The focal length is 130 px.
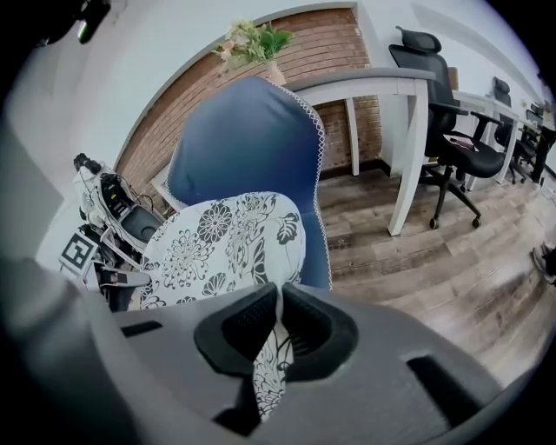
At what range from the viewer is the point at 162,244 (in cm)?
23.9

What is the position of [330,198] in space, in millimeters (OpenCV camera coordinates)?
(499, -212, 1228)

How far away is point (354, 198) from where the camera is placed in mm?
1125

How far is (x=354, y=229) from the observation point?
3.039 feet

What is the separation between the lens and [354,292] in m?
0.66

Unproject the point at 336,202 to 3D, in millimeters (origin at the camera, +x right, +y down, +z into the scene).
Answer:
(534, -162, 1167)

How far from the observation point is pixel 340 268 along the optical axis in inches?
30.72

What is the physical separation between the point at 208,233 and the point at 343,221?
3.327ft

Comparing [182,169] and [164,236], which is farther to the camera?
[182,169]

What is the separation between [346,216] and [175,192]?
3.696ft

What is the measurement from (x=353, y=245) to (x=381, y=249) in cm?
20.2

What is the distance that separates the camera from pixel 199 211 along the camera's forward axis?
275 mm

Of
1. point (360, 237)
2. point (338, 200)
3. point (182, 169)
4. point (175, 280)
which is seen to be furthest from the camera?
point (338, 200)

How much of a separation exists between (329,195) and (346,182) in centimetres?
28.0

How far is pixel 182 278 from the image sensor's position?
0.21 meters

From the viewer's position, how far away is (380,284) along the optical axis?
24.45 inches

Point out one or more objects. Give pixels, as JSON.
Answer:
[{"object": "cloth", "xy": [221, 240]}, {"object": "seat", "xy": [314, 253]}]
